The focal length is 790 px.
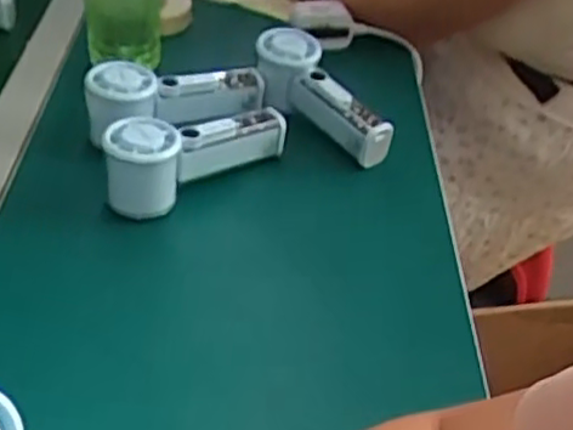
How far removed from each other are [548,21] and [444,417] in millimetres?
537

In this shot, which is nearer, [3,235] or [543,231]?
[3,235]

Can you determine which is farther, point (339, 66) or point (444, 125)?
point (444, 125)

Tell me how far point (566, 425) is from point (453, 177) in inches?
25.66

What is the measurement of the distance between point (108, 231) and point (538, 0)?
1.526 ft

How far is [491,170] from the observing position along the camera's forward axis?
93.8 cm

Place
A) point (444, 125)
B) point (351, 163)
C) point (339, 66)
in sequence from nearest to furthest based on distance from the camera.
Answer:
point (351, 163) < point (339, 66) < point (444, 125)

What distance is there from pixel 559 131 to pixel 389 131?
34.4 centimetres

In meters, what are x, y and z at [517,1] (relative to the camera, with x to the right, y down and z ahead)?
(0.224, -0.207, 0.769)

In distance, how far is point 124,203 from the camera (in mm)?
584

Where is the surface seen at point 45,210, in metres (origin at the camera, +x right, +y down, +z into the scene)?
(-0.182, -0.003, 0.599)

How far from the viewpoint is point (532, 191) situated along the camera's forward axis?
0.954 metres

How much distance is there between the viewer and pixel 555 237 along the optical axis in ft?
3.331

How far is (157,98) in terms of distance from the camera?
63.8cm

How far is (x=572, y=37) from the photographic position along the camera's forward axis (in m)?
0.803

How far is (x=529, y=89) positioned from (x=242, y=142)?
0.432 metres

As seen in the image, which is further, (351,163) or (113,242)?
(351,163)

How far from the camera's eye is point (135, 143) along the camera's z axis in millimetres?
555

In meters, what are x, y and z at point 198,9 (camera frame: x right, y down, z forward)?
(-0.092, -0.216, 0.833)

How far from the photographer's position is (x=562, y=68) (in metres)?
0.838

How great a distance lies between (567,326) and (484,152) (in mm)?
251

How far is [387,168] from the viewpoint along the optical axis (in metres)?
0.666

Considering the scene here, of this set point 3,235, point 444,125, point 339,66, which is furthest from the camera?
point 444,125
